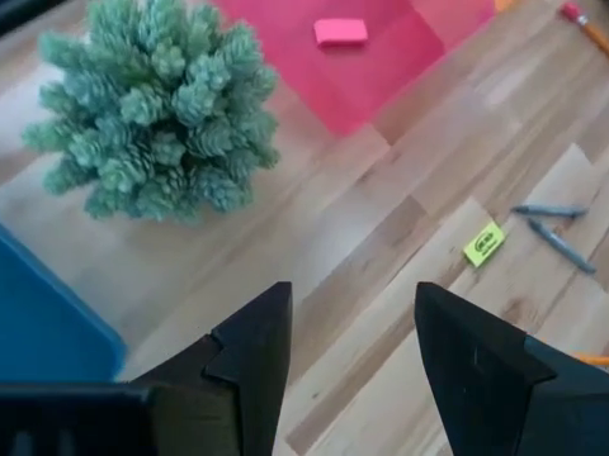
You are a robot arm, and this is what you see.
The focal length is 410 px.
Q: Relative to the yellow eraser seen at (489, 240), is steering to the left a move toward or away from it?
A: away from
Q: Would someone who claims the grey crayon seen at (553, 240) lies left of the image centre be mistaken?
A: yes
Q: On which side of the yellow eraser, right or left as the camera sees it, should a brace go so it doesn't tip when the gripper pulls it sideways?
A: left
